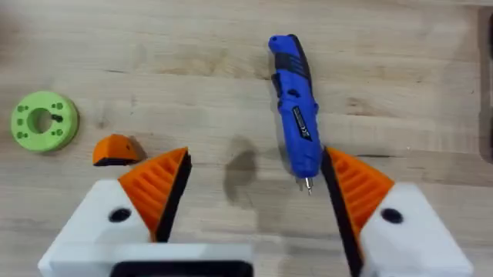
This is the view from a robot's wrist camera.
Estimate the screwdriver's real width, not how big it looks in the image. I'd put it at 5.1 cm.
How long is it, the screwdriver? 20.1 cm or so.
